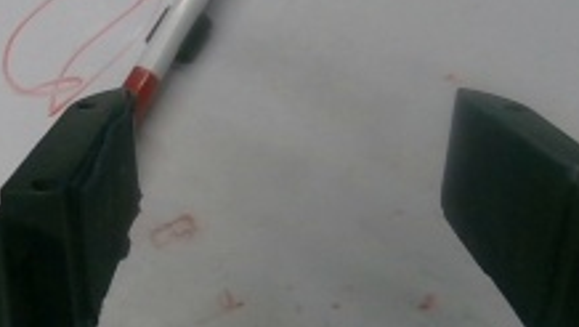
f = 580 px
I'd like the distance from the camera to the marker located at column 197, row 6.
Around 7.9 in

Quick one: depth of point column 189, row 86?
Around 7.7 in

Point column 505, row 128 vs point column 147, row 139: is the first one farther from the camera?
No

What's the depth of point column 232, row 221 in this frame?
Around 6.9 in

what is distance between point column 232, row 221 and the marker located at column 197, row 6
Around 3.1 in

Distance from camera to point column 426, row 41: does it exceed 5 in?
Yes

